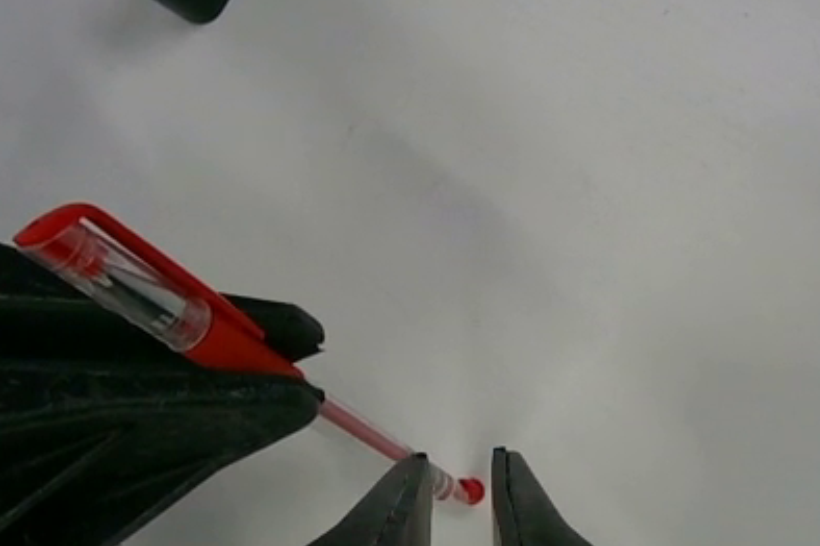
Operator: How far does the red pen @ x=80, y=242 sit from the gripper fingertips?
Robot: ~7.6 centimetres
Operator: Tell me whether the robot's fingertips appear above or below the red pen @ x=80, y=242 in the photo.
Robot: below
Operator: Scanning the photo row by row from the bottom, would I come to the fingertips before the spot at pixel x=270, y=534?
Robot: no
